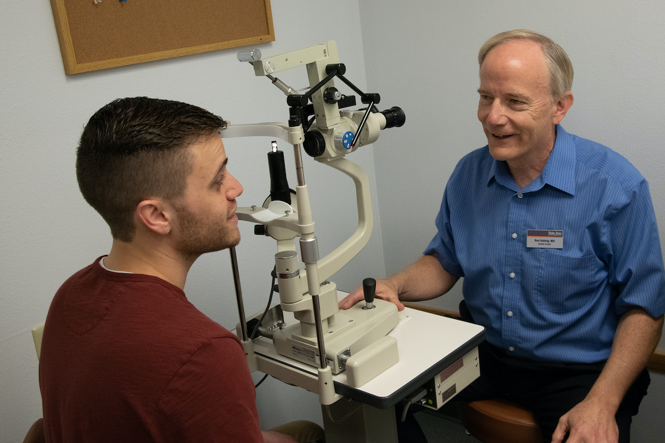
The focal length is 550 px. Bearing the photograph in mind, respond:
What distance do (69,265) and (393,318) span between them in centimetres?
94

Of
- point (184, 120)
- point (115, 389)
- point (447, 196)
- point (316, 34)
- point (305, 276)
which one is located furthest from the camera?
point (316, 34)

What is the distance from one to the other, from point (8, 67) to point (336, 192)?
1381 millimetres

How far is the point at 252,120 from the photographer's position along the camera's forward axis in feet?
6.81

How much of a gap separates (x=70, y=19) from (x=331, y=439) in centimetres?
139

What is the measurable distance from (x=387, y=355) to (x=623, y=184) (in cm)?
79

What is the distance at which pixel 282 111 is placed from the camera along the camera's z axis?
7.18 ft

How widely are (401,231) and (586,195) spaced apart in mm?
1217

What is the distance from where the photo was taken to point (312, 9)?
226 cm

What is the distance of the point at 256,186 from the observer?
83.4 inches

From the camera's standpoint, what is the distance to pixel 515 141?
1.58m

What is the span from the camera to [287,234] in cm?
132

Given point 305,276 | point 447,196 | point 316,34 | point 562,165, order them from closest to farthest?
point 305,276 → point 562,165 → point 447,196 → point 316,34

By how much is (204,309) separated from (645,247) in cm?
139

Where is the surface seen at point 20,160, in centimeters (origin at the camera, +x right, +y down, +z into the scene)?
(-83, -16, 147)

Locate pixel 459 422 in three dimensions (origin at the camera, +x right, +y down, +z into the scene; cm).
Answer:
(58, 91, 252)

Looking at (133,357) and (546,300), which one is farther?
(546,300)

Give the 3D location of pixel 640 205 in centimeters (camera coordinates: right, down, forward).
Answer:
(82, -4, 147)

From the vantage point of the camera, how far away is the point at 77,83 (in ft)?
5.18

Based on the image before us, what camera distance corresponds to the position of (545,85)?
1539 millimetres

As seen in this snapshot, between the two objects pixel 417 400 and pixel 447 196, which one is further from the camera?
pixel 447 196

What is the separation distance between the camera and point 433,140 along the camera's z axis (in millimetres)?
2426

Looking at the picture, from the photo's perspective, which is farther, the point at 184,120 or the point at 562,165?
the point at 562,165
